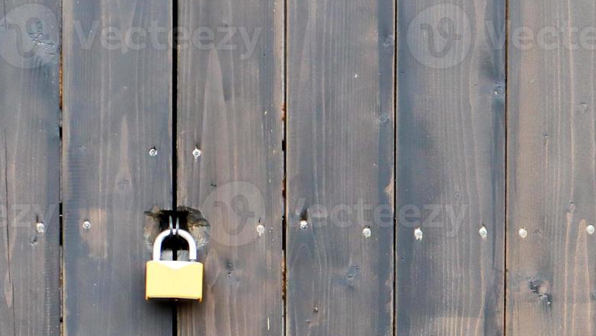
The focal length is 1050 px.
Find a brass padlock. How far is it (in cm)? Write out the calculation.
Location: (174, 271)
Edges: (173, 225), (176, 297)
Span in pixels = √((176 - 173)² + (297 - 225)²) = 72 px
Physical span ≈ 6.5 cm
Depth = focal length · physical span / span in pixels = 1050 · 6.5 / 72 = 94.8 cm
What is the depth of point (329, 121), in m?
1.00
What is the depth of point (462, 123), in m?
1.00
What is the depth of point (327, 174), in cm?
100.6
